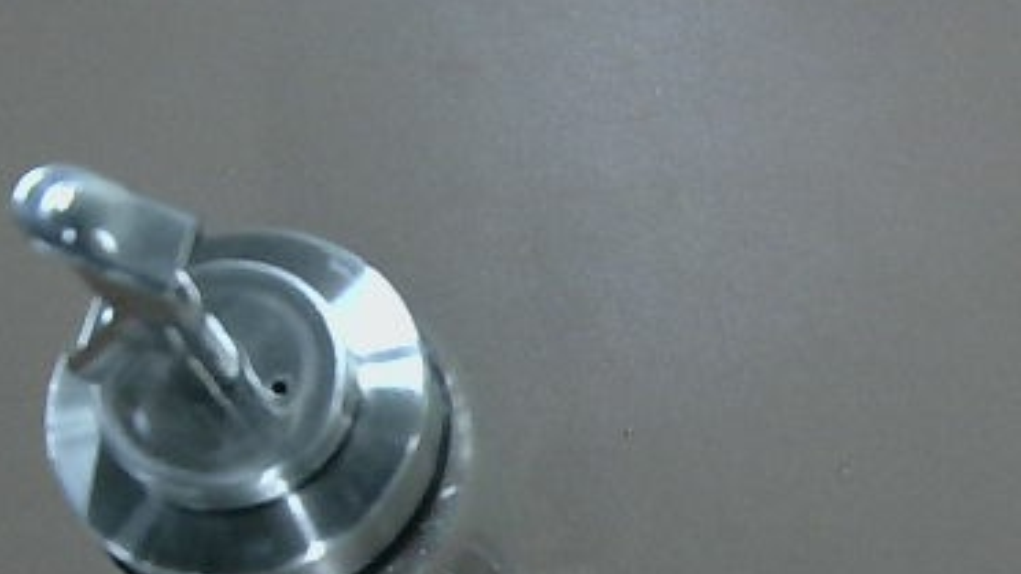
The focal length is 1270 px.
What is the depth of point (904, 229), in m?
0.362
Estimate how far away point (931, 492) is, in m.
0.332
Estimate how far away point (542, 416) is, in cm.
34.1
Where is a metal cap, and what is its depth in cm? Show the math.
Position in the image: (245, 396)
Edges: (58, 365), (435, 474)
Apparent size = √((435 − 58)² + (474 − 365)²) = 392 px
Physical size ≈ 5.2 cm
Depth = focal length × physical size / apparent size = 1270 × 5.2 / 392 = 16.8 cm
